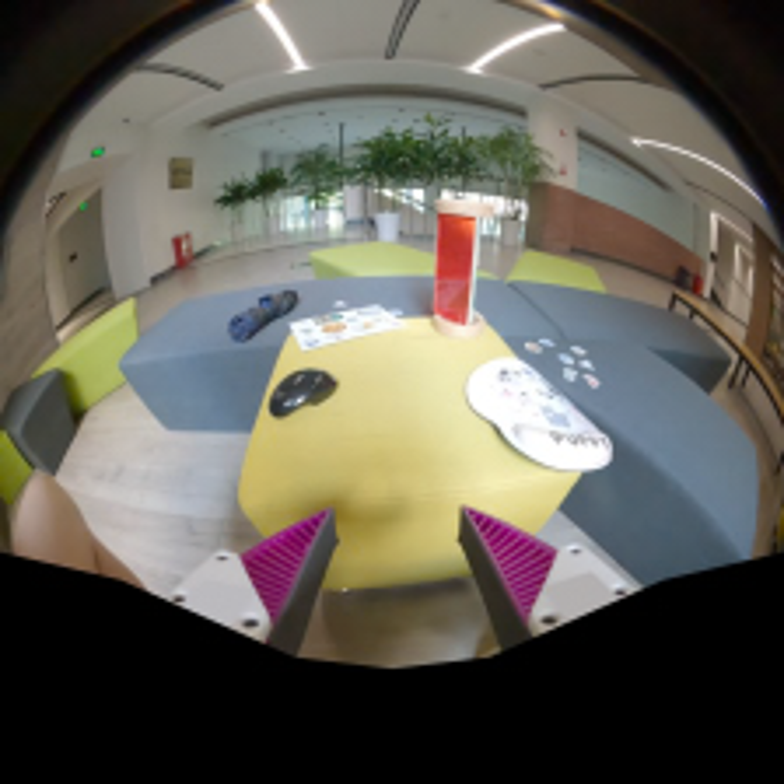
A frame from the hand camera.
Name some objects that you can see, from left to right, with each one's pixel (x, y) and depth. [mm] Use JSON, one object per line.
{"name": "red fire extinguisher box", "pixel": [183, 246], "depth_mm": 3872}
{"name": "green potted plant", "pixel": [232, 197], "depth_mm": 4735}
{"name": "green potted plant", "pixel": [267, 183], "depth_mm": 4714}
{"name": "black computer mouse", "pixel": [306, 386], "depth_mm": 391}
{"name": "green potted plant", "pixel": [316, 173], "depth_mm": 4682}
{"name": "yellow green bench", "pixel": [376, 257], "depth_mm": 1267}
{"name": "green potted plant", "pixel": [386, 162], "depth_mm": 2992}
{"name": "green potted plant", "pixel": [516, 159], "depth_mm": 3024}
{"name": "white puppy-shaped board", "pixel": [526, 411], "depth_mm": 369}
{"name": "yellow green bench", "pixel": [533, 267], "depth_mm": 1266}

